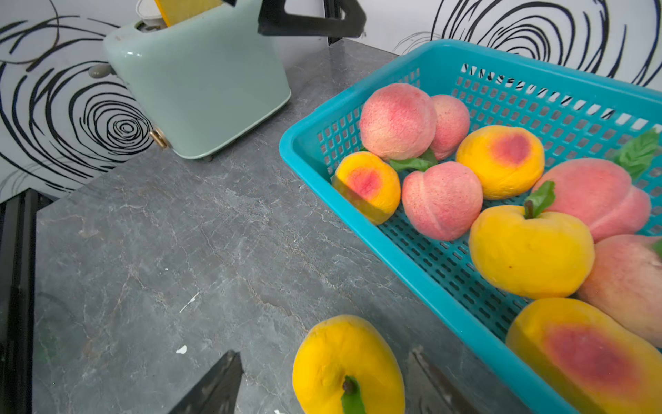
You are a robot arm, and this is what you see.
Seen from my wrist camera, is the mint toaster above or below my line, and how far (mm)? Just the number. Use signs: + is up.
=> 88
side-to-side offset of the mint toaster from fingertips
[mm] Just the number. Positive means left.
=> 173
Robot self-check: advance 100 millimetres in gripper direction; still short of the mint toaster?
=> yes
